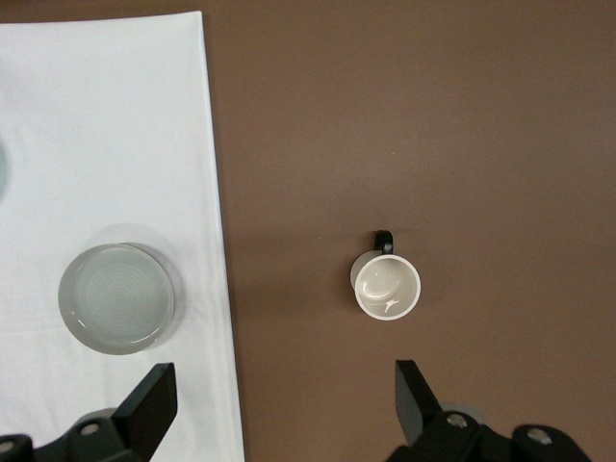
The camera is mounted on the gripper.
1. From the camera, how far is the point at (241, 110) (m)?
About 0.58 m from the camera.
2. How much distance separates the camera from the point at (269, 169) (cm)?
Roughly 59 cm.
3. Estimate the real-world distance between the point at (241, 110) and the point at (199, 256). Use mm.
Around 243 mm.
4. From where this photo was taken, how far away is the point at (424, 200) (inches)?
Approximately 24 in.
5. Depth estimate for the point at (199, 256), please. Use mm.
Roughly 606 mm.
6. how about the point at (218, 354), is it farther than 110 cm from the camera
No
